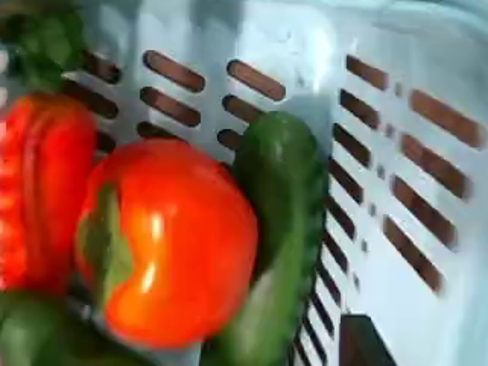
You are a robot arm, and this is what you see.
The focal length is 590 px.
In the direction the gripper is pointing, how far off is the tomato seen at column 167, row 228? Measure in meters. It's 0.074 meters.
